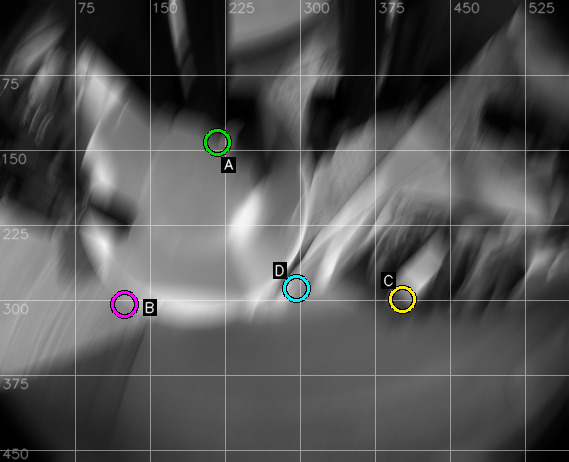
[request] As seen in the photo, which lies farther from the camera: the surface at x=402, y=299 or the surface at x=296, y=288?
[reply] surface at x=296, y=288
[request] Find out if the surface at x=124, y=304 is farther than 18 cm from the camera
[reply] yes
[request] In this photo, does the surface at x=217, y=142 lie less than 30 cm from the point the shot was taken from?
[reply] yes
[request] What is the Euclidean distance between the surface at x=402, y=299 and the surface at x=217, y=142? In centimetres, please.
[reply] 24
